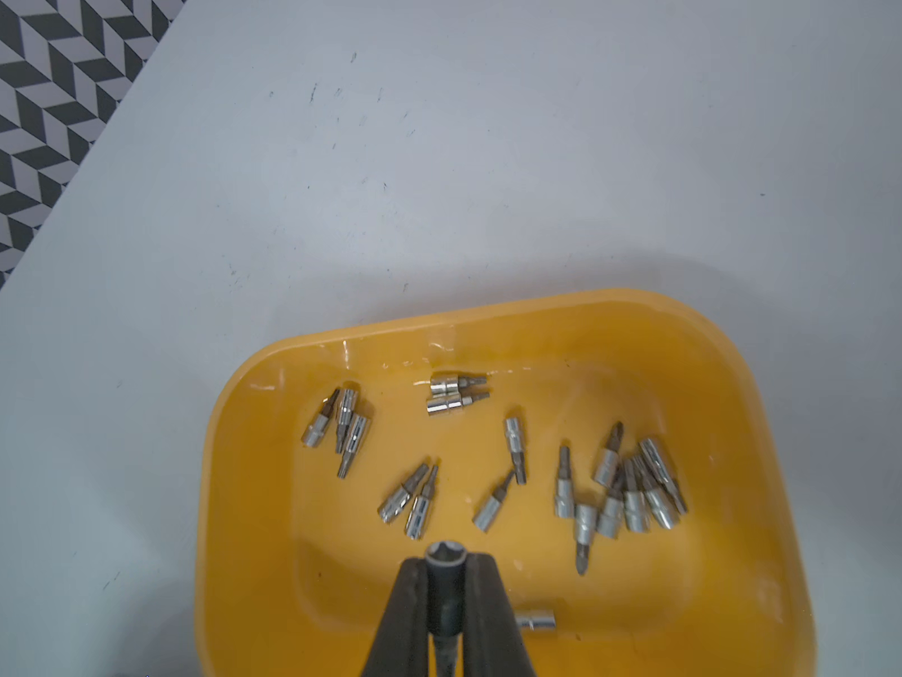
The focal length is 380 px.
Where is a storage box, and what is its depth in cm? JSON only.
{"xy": [720, 469], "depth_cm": 16.3}
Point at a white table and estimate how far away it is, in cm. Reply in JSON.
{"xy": [382, 176], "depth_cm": 28.0}
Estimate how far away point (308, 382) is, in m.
0.229
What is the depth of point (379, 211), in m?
0.273
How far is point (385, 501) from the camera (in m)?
0.221
